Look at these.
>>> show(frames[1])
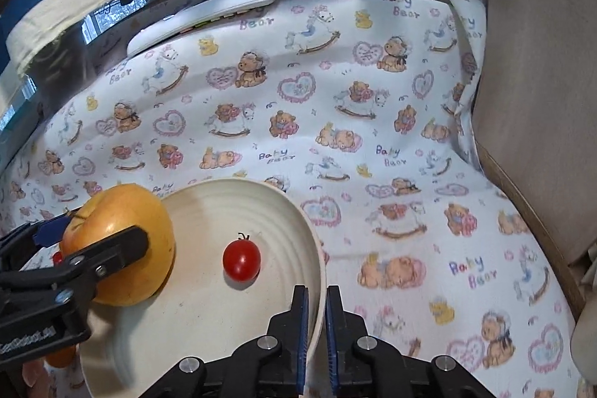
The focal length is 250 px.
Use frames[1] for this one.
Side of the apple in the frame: left.
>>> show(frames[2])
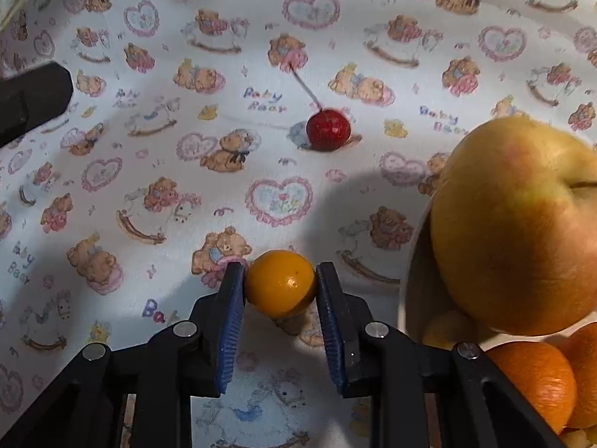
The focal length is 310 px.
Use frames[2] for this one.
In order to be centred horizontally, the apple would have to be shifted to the left.
